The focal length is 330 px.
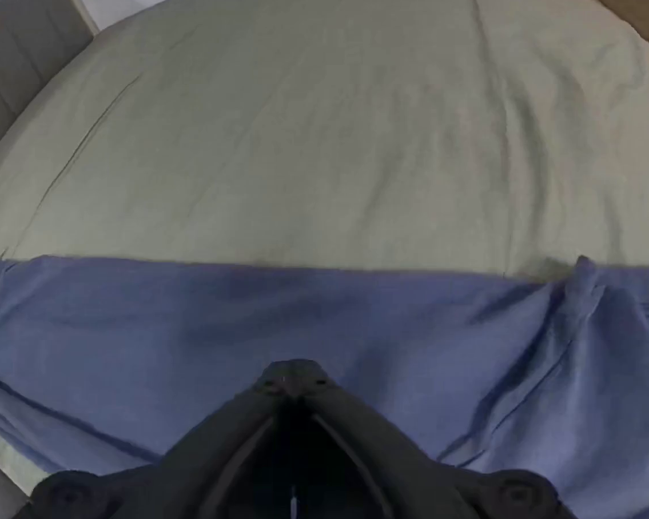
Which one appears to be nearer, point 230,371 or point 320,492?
point 320,492

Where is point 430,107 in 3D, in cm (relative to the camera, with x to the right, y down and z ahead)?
(9.5, -12.9, 25.3)

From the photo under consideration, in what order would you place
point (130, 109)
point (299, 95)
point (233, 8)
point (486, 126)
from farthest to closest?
1. point (233, 8)
2. point (130, 109)
3. point (299, 95)
4. point (486, 126)

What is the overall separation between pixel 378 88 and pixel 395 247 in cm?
17.0

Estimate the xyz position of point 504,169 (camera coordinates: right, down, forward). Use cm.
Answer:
(13.4, -6.3, 21.1)

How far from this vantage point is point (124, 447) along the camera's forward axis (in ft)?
0.480

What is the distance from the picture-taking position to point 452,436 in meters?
0.139

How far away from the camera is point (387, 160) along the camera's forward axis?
9.14 inches

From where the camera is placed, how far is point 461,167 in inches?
8.60

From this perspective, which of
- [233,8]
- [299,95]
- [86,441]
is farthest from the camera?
[233,8]

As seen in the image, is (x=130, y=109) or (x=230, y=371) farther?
(x=130, y=109)

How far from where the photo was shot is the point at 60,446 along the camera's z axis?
0.470 ft

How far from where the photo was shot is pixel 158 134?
0.304 meters

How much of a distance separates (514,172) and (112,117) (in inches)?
18.63

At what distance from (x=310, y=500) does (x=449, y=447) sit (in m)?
0.087

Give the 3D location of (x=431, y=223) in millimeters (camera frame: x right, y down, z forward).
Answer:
(69, -22, 202)

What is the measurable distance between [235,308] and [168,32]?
0.624m

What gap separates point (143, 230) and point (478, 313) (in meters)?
0.252

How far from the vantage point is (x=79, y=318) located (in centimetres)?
20.0

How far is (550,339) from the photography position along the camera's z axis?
0.148 m

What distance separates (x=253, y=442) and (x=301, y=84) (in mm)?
320

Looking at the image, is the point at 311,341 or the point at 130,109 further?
the point at 130,109

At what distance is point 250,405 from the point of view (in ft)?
0.251
